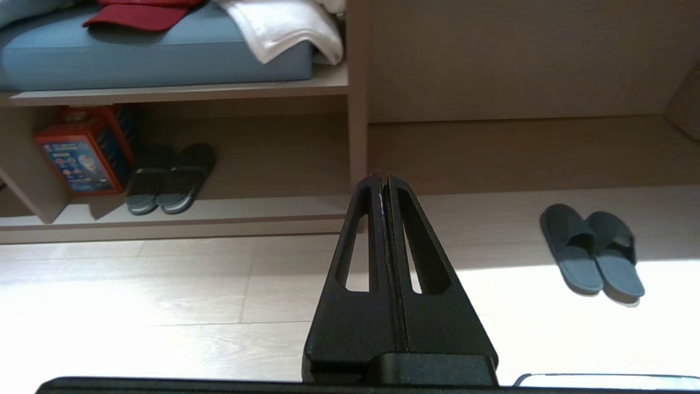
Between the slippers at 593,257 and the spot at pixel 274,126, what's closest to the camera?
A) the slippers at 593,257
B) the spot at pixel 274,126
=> A)
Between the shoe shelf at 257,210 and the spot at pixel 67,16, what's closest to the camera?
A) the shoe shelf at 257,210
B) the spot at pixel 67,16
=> B)
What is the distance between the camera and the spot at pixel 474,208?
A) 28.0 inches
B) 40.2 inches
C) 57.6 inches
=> B)
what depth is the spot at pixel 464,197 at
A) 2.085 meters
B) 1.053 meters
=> B)
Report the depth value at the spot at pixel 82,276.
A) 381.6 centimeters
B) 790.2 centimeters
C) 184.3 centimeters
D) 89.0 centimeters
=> D)
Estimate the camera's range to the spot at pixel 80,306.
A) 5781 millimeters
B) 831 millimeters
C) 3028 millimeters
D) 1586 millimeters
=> B)
